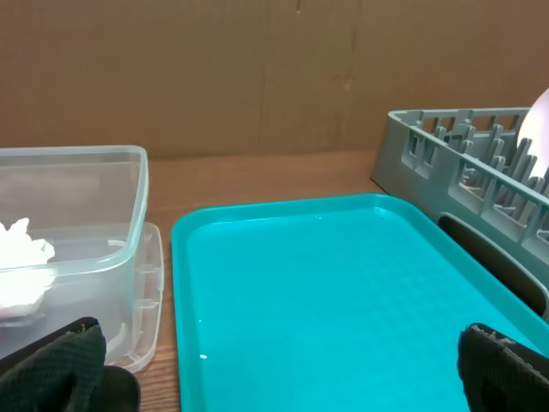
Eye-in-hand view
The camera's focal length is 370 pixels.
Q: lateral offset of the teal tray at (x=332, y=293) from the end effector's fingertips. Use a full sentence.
For the fingers to line up with the teal tray at (x=332, y=293), the hand should shift 1.8 in right.
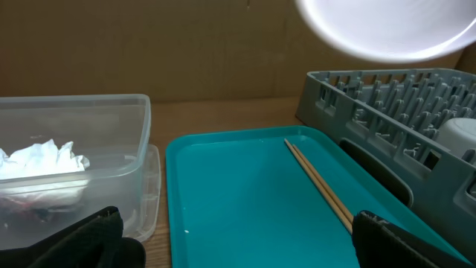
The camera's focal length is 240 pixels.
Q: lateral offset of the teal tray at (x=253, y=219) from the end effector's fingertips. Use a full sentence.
For the fingers to line up with the teal tray at (x=253, y=219), the hand should shift 0.8 in right.
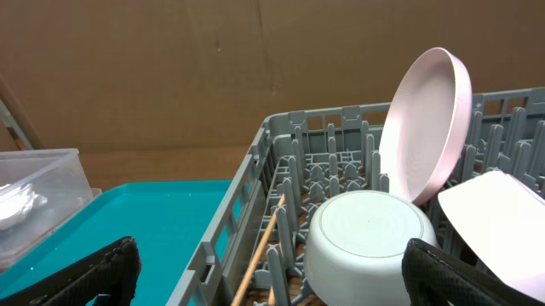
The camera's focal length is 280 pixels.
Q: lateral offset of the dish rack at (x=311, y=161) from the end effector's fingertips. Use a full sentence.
For the fingers to line up with the dish rack at (x=311, y=161), the hand should shift 2.7 in right.
